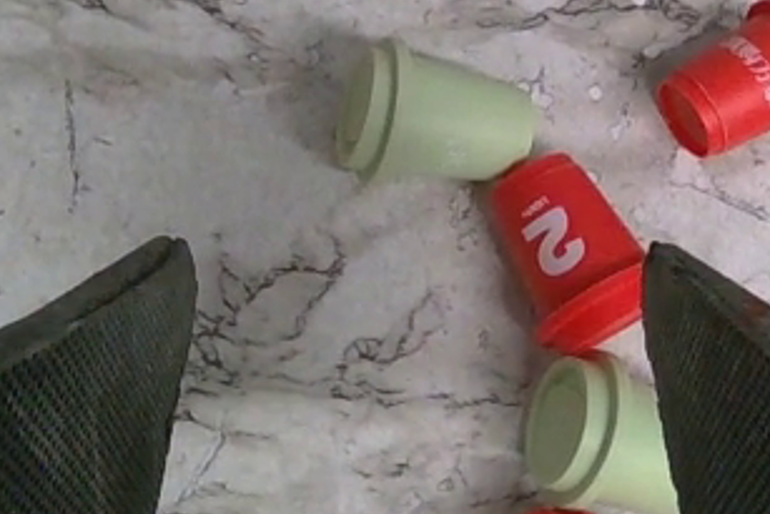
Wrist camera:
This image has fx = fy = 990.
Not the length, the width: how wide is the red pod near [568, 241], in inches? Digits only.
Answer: 1.1
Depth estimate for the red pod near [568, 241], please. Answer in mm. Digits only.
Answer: 228
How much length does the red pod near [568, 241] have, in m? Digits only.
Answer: 0.046
